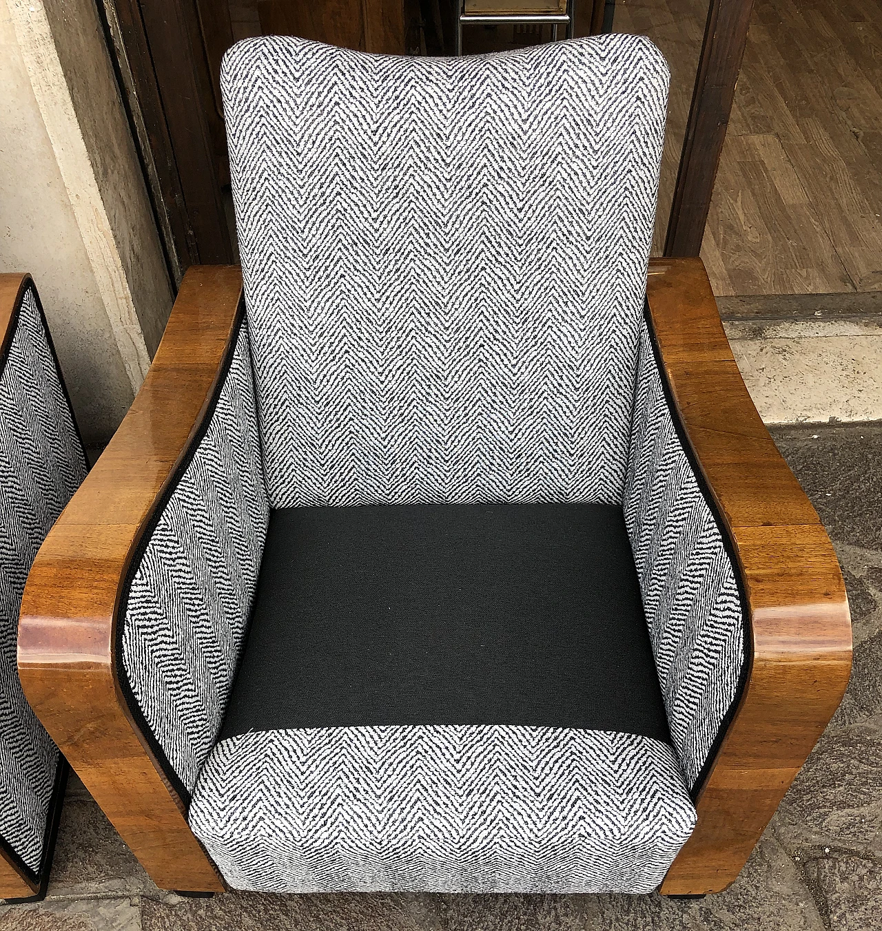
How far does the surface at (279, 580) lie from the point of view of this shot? 160 cm.
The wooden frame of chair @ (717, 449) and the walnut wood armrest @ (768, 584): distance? 19 cm.
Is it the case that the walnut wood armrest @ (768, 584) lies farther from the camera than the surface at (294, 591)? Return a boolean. False
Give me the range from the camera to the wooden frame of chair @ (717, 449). 142 cm.
